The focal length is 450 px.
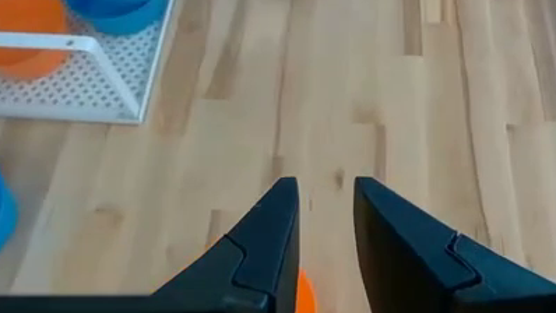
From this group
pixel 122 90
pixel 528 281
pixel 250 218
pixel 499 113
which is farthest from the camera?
pixel 499 113

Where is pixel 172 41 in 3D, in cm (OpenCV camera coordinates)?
(-13.1, -14.4, 56.3)

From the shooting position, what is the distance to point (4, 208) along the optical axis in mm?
449

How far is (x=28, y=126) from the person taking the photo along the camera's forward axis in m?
0.522

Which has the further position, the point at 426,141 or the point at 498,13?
the point at 498,13

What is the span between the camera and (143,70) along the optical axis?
0.544 m

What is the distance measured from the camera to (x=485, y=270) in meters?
0.065

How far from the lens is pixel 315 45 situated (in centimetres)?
54.9

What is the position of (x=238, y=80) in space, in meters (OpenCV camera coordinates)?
(-0.046, -0.090, 0.535)

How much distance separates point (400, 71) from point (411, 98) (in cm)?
3.8

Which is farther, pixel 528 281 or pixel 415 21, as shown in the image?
pixel 415 21

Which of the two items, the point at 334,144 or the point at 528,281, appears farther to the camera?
the point at 334,144

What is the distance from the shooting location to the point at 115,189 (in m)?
0.486

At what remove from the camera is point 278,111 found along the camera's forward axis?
515 millimetres

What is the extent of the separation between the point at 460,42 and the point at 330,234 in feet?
0.944

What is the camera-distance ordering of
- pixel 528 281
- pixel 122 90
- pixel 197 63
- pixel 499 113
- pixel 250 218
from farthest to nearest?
pixel 197 63
pixel 499 113
pixel 122 90
pixel 250 218
pixel 528 281

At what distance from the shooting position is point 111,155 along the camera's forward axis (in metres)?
0.502

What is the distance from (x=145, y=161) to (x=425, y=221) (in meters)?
0.449

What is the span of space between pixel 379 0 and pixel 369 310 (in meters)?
0.377

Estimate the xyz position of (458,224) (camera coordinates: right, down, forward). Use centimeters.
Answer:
(18.1, 6.7, 45.3)

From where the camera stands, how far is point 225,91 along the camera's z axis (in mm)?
529

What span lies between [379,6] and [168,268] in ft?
1.312

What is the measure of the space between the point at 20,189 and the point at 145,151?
0.444 feet
